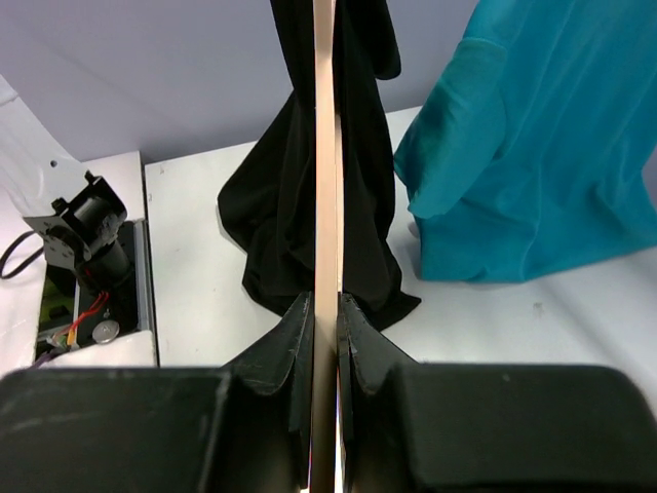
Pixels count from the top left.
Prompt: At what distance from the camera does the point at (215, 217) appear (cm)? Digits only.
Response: 61.0

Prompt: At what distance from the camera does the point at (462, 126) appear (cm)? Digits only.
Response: 31.6

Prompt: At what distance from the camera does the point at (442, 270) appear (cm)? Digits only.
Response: 50.3

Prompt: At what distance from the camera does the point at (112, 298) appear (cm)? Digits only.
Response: 50.0

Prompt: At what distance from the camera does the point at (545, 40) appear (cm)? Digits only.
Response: 32.2

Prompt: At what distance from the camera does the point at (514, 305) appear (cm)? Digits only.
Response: 49.1

